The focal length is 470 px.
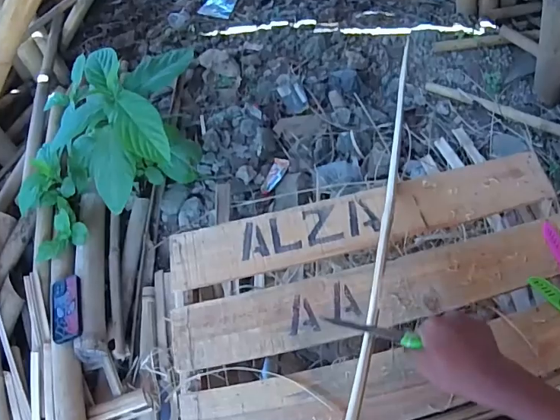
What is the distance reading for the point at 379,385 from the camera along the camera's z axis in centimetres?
52.9

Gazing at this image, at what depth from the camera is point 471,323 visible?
453mm

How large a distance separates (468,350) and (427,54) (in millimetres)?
1304

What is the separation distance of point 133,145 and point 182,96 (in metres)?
0.595

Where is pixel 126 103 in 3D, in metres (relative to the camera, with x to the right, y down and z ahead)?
(-0.372, -0.257, 1.068)

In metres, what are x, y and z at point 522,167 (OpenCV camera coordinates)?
(0.384, -0.069, 0.670)

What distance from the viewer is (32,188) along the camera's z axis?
1.162 m

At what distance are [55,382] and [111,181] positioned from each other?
0.497 meters

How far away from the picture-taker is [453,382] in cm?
41.2

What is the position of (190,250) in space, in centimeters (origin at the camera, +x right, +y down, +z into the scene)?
(-13.4, 6.1, 69.1)

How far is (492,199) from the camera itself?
0.655 m

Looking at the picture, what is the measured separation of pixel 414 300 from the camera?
58.5 cm

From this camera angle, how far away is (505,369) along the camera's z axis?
1.281ft

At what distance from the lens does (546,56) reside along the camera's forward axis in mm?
1160

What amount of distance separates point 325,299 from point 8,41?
2.339ft

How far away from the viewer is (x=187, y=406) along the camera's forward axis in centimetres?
55.5
